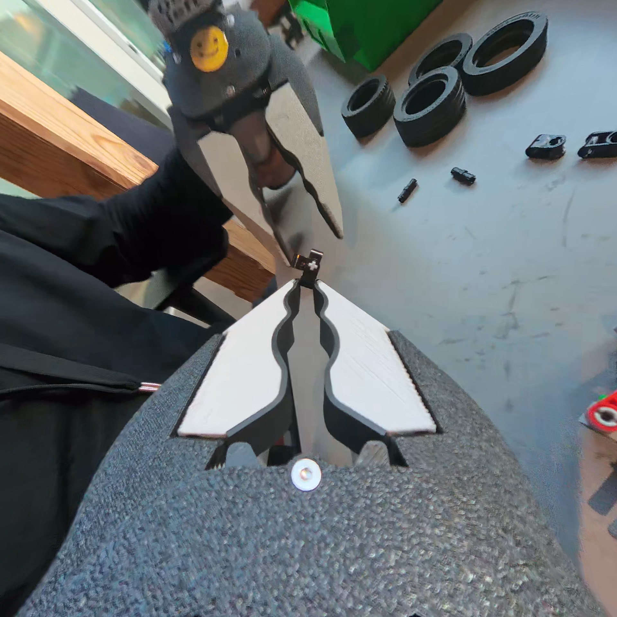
Operator: How far from the camera would you say the spot at column 259, row 573 is?
A) 2.0 centimeters B) 4.0 centimeters
Robot: B) 4.0 centimeters
Operator: How far from the camera would you say the spot at column 438, row 592 is?
A) 5.7 centimeters B) 8.4 centimeters C) 3.8 centimeters
Robot: C) 3.8 centimeters
Operator: How far from the camera would you say the spot at column 108, row 370 is?
A) 22.4 centimeters B) 13.7 centimeters
Robot: A) 22.4 centimeters
